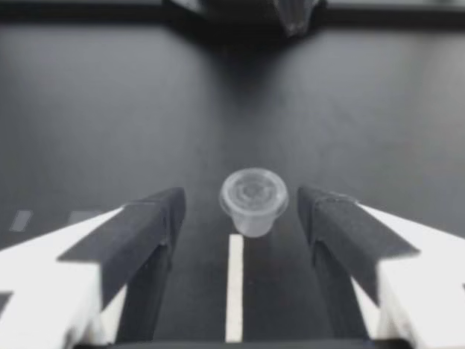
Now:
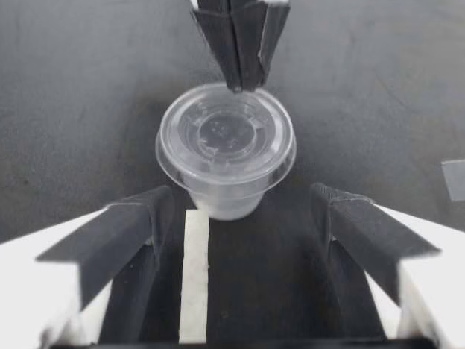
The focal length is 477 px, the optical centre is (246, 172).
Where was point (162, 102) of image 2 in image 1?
[217, 186]
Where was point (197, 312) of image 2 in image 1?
[236, 281]
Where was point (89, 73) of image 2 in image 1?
[178, 171]
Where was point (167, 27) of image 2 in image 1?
[219, 149]
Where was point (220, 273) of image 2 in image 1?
[248, 264]
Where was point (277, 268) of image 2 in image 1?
[276, 263]
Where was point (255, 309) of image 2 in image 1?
[265, 281]
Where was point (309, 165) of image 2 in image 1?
[294, 217]
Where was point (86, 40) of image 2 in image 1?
[176, 154]
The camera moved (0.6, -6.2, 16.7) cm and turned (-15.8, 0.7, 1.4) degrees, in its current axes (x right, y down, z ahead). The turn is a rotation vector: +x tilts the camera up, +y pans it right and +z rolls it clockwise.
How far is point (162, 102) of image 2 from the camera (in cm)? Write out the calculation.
In image 1: (217, 186)
Lens distortion: small
Corrected for the turn = (217, 186) rotated by (15.8, -0.7, -1.4) degrees = (209, 53)
Parallax in y = 53 - 102 = -49 px
Pixels from centre = 53 - 172 = -119 px
Depth = (focal length × move down - pixels from centre × move ahead) / parallax = (477 × (-6.2) - (-119) × 16.7) / (-49) = (-2957.4 - (-1987.3)) / (-49) = -970.1 / (-49) = 19.8 cm
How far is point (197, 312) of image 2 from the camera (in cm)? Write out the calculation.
In image 1: (236, 281)
Lens distortion: small
Corrected for the turn = (236, 281) rotated by (15.8, -0.7, -1.4) degrees = (231, 148)
Parallax in y = 148 - 312 = -164 px
Pixels from centre = 148 - 172 = -24 px
Depth = (focal length × move down - pixels from centre × move ahead) / parallax = (477 × (-6.2) - (-24) × 16.7) / (-164) = (-2957.4 - (-400.8)) / (-164) = -2556.6 / (-164) = 15.6 cm
